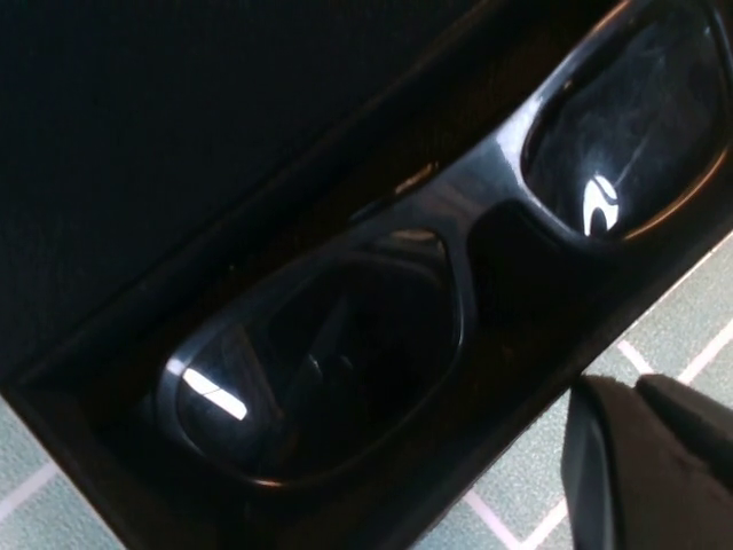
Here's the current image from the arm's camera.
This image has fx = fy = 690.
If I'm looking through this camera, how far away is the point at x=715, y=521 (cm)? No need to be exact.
7 cm

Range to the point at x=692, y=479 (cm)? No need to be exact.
8 cm

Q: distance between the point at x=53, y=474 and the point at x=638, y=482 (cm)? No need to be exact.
12 cm

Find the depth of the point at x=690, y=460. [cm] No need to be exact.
9 cm

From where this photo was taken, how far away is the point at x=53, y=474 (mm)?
145 mm

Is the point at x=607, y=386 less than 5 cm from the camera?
No

